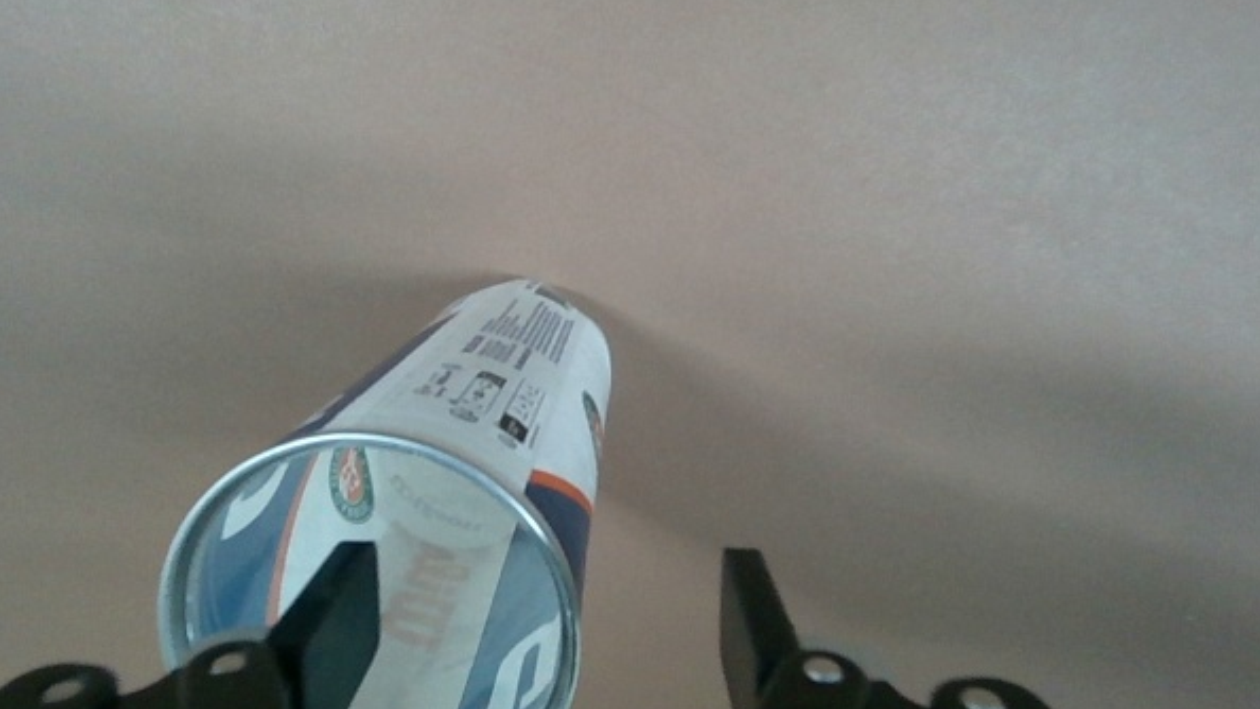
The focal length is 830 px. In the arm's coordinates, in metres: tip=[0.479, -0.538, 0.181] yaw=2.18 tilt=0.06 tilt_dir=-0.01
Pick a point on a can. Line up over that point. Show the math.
Can: at (455, 461)
Spot straight below the gripper: (549, 613)
Gap right in the picture ≈ -0.015 m
Gap up in the picture ≈ 0.036 m
Picture right, in the arm's axes = (cos(yaw), sin(yaw)) = (cos(2.18), sin(2.18)) = (-0.572, 0.820)
Picture up, in the arm's axes = (-sin(yaw), cos(yaw)) = (-0.820, -0.572)
Move = gap right × picture right + gap up × picture up = -0.015 × (-0.572, 0.820) + 0.036 × (-0.820, -0.572) = (-0.021, -0.033) m
Goal = tip + move = (0.479, -0.538) + (-0.021, -0.033) = (0.458, -0.571) m
Length of the move = √((-0.021)² + (-0.033)²) = 0.039 m
Lined up to begin with (within 0.02 m)? 0.039 ≥ 0.02, so no
